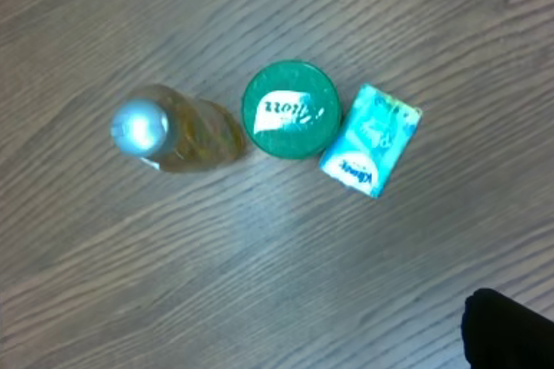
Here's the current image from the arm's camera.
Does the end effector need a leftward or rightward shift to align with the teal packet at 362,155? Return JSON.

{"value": "right"}

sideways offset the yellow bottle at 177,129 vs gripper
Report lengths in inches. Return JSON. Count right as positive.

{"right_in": -1.4}

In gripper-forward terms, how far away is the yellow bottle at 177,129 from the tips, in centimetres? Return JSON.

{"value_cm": 15.2}

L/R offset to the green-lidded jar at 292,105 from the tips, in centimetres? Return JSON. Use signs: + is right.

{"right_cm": 3.1}

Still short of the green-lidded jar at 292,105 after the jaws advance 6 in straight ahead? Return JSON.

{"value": true}

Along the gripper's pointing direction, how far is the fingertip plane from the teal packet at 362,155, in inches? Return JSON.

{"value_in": 9.5}

